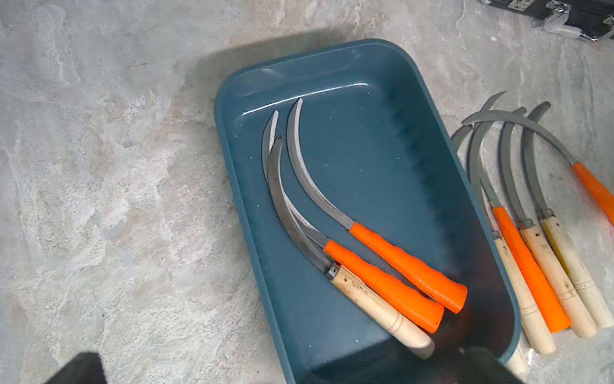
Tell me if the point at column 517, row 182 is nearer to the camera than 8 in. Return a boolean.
False

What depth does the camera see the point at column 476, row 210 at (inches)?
Roughly 15.8 in from the viewpoint.

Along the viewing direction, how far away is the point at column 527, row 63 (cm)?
About 54.0 cm.

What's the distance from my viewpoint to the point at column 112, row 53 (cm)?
The depth is 41.9 cm.

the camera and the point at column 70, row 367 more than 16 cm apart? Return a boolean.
False

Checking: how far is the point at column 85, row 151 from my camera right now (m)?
Close to 0.394 m.

